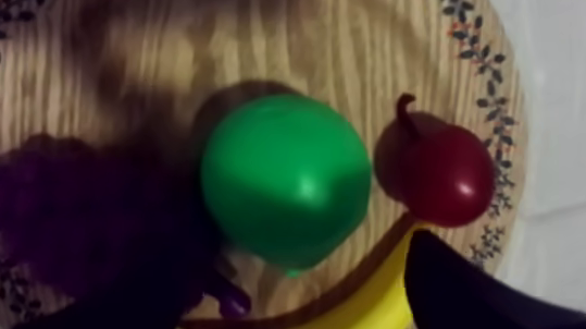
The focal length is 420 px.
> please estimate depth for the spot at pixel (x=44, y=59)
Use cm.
Maybe 16.5 cm.
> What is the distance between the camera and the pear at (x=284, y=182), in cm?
That's 14.7 cm.
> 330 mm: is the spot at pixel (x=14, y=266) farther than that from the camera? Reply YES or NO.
NO
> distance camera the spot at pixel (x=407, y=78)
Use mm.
It's about 212 mm away.
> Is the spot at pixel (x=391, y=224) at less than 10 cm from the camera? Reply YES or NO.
NO
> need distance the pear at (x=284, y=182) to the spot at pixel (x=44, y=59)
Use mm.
They're about 125 mm apart.
